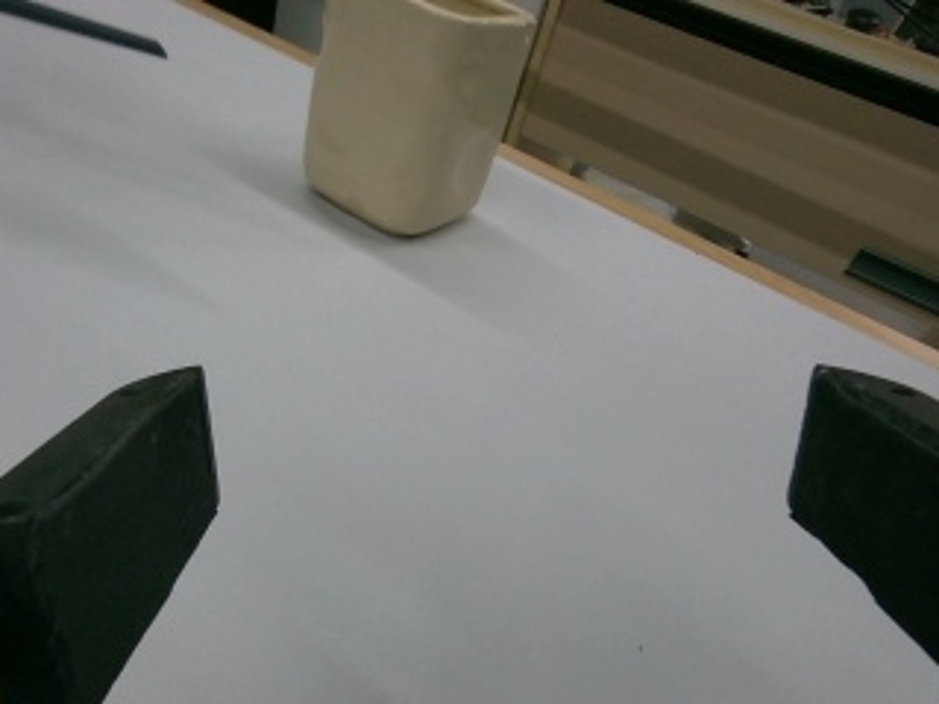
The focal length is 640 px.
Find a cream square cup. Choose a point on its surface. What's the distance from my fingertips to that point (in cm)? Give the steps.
Where the fingertips would meet: pixel (497, 389), depth ≈ 11.2 cm
Cream square cup: pixel (415, 112), depth ≈ 27.7 cm
Forward = object depth - fingertip depth = 27.7 - 11.2 = 16.5 cm
Right of the fingertips ≈ -2.3 cm
Down from the fingertips ≈ -11.1 cm
Distance = sqrt(forward^2 + right^2 + down^2) = sqrt(16.5^2 + (-2.3)^2 + (-11.1)^2) = 20.0 cm
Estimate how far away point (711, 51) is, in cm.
123.3
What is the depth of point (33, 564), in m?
0.06
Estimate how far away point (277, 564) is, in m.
0.17
